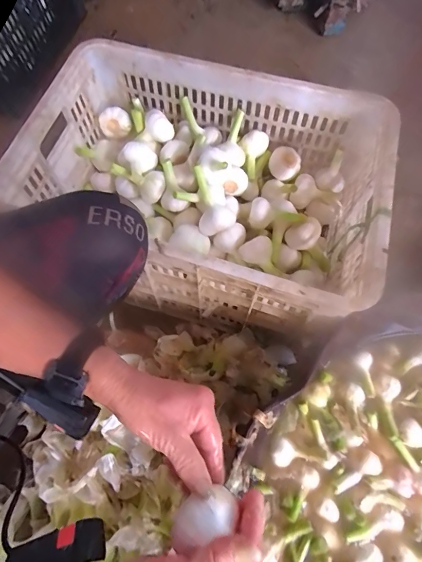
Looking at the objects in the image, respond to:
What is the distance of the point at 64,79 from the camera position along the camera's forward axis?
0.54m

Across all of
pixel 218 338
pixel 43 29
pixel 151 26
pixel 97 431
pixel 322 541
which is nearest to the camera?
pixel 322 541

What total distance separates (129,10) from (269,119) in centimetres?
74.4

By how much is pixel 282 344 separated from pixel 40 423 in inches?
17.42

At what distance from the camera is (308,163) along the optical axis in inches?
26.17

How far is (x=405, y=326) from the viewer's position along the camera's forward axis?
568 mm

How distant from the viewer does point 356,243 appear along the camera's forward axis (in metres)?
0.50

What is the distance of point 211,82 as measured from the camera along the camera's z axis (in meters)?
0.57

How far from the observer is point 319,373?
53.4cm

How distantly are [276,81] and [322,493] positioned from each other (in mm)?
607

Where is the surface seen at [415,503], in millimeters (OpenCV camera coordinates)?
(277, 301, 469)

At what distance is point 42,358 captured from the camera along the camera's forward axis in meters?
0.31

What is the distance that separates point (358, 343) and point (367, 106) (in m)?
0.36

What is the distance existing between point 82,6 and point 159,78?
64.6 cm

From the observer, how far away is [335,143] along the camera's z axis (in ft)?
1.99

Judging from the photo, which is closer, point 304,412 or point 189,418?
point 189,418

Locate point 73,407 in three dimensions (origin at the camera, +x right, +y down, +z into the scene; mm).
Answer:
(-131, 121, 332)

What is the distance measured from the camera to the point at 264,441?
0.50 metres

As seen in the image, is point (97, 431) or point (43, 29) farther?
point (43, 29)

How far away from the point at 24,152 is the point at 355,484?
2.150 feet

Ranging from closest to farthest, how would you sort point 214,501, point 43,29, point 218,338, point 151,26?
point 214,501
point 218,338
point 43,29
point 151,26

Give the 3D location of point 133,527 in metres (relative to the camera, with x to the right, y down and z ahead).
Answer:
(-0.108, 0.342, 0.481)

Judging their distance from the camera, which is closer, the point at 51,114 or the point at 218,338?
the point at 51,114
